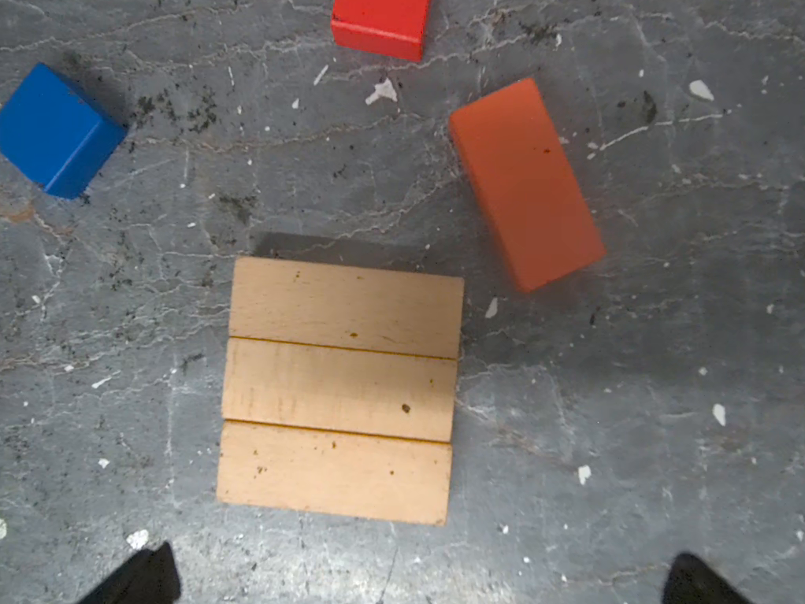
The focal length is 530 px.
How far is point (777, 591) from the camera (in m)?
0.180
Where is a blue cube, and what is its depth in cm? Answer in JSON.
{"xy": [53, 133], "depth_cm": 17.3}
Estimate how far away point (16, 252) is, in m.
0.187
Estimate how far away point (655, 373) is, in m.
0.183
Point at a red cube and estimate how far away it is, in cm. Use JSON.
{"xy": [379, 22], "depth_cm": 17.2}
